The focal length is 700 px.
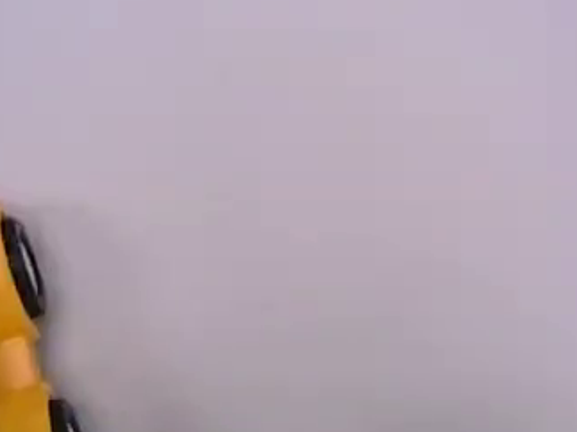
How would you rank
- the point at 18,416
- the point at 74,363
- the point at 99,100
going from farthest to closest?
the point at 99,100 → the point at 74,363 → the point at 18,416

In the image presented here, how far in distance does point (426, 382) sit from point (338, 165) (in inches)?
2.77

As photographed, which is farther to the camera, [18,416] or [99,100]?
[99,100]

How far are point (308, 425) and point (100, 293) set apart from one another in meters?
0.069

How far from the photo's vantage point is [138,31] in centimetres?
22.1

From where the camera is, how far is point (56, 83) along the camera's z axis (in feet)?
0.695

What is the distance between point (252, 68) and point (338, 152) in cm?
3.8

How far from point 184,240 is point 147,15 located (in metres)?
0.074

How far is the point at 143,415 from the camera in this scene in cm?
18.8

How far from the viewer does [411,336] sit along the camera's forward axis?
205 millimetres

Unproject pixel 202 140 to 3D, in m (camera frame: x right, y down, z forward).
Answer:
(-0.026, -0.023, 0.213)

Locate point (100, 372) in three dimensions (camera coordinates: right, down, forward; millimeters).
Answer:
(-51, 43, 190)

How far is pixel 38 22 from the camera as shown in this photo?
0.711ft

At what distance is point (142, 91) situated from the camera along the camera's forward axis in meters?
0.215

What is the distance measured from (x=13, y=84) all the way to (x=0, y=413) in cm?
10.1

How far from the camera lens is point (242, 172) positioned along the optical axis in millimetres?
212

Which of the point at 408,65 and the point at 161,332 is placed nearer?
the point at 161,332

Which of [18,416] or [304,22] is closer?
[18,416]

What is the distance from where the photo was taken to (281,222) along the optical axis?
210mm

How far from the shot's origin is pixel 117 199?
204 mm

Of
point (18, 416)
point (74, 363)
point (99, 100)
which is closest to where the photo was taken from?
point (18, 416)

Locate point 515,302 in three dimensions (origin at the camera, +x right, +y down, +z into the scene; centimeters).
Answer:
(6.9, 2.7, 21.3)

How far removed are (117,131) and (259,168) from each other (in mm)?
44
